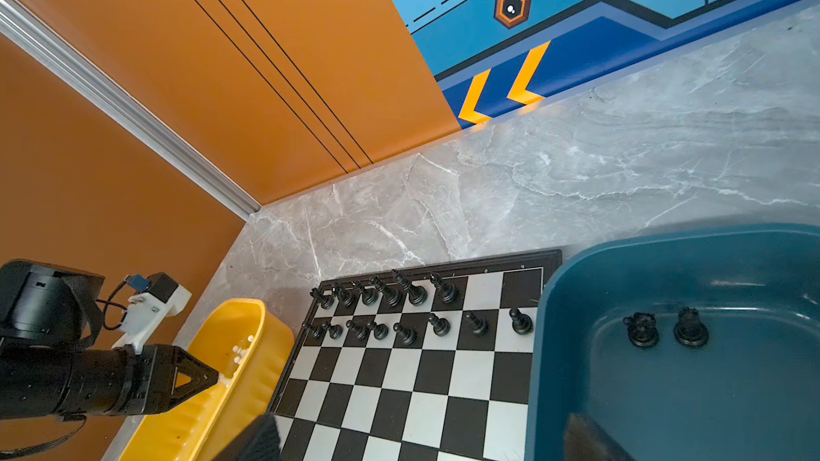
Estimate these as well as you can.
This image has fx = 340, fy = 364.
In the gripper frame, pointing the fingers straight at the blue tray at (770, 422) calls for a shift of 192 millimeters to the right and 81 millimeters down.
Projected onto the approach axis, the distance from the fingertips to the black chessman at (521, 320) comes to 148 millimeters.
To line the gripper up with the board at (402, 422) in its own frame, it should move 12 millimeters to the left and 172 millimeters down.
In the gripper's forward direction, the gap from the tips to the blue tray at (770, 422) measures 60 millimeters.
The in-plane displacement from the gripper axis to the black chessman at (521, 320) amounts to 81 millimeters to the right and 88 millimeters down.
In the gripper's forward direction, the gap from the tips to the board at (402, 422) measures 129 millimeters.
